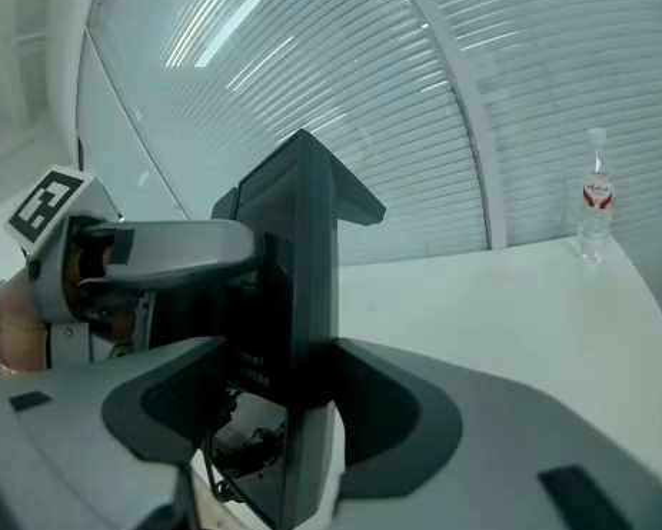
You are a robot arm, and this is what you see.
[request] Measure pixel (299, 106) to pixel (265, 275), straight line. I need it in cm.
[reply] 50.3
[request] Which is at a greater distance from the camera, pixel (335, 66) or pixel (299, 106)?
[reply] pixel (299, 106)
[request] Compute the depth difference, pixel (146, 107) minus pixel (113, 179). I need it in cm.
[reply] -45.4
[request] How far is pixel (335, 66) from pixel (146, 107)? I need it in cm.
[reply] 80.2
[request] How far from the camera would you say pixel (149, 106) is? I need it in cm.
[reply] 52.4
